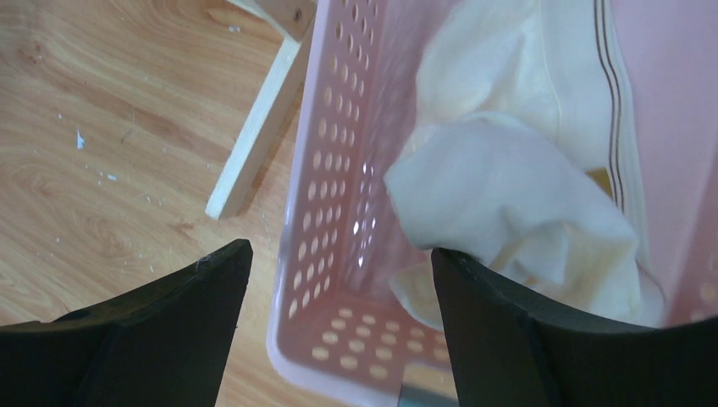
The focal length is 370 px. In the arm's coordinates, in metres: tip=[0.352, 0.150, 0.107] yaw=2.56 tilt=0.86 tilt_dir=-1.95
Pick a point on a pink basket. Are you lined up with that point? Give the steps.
Pink basket: pixel (345, 338)
Spot straight below the gripper: (378, 227)
Error right in the picture: about -0.010 m
Error up in the picture: about -0.054 m
Picture right, in the arm's axes = (cos(yaw), sin(yaw)) = (cos(2.56), sin(2.56)) = (-0.836, 0.549)
Picture up, in the arm's axes = (-sin(yaw), cos(yaw)) = (-0.549, -0.836)
Move = error right * picture right + error up * picture up = -0.010 * (-0.836, 0.549) + (-0.054) * (-0.549, -0.836) = (0.038, 0.040) m
Goal = tip + move = (0.352, 0.150) + (0.038, 0.040) = (0.390, 0.190) m
Length of the move = sqrt(0.038^2 + 0.040^2) = 0.055 m
Lined up (within 0.02 m)? 0.055 >= 0.02, so no
